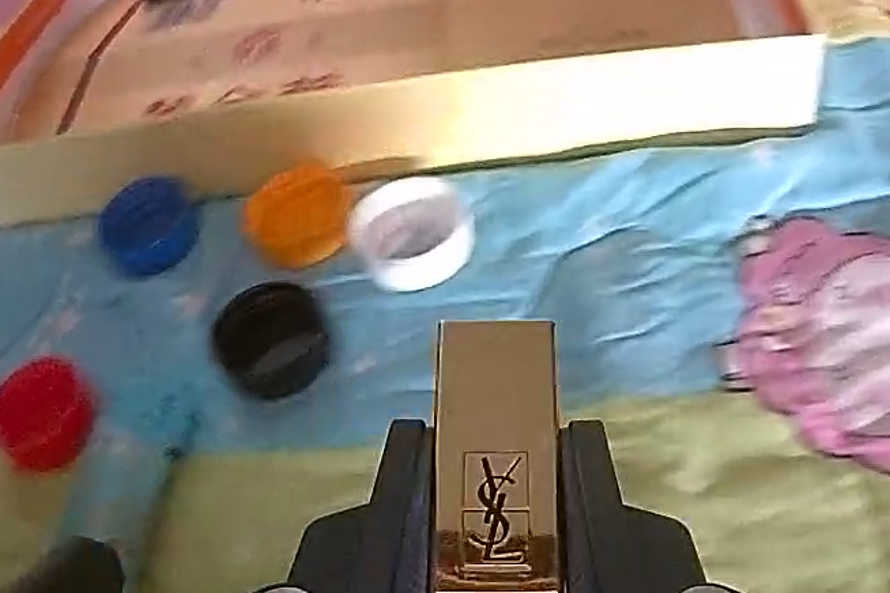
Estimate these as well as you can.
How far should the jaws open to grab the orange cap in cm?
3.0 centimeters
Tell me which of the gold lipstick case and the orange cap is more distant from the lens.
the orange cap
